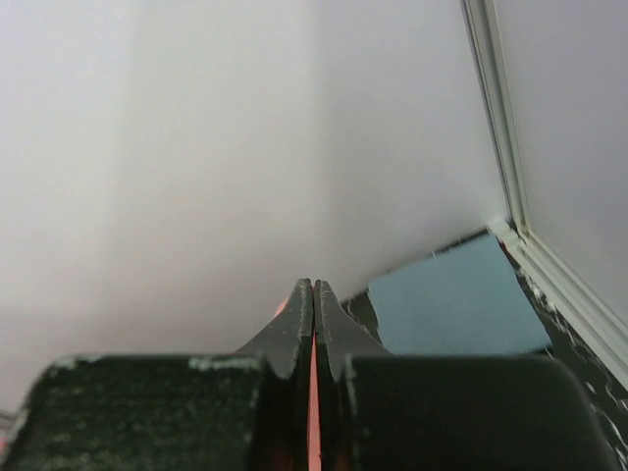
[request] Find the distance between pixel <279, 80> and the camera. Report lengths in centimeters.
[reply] 52.4 centimeters
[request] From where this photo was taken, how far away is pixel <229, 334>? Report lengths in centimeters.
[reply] 86.7 centimeters
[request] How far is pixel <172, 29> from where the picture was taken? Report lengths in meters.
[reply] 0.457 meters
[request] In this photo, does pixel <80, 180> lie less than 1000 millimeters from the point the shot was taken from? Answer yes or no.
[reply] Yes
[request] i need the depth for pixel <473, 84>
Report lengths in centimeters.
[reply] 59.0 centimeters
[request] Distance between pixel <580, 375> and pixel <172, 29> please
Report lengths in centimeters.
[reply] 74.3 centimeters
